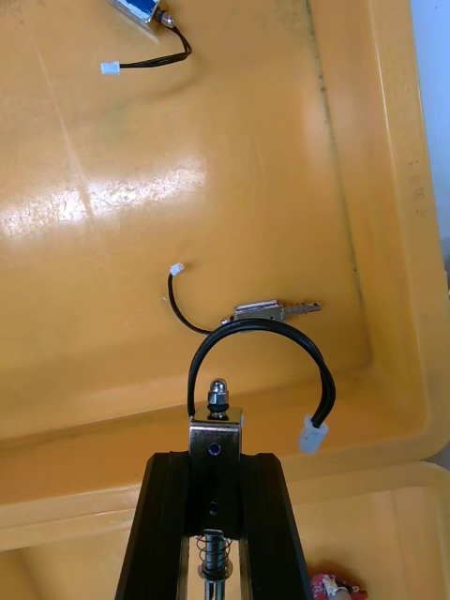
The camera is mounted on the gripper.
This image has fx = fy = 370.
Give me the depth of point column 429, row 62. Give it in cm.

20.2 centimeters.

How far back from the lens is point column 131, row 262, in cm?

23.7 centimeters.

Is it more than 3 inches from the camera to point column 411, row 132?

Yes.

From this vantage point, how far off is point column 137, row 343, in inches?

9.8 inches.

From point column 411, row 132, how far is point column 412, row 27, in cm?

3.8 centimeters.

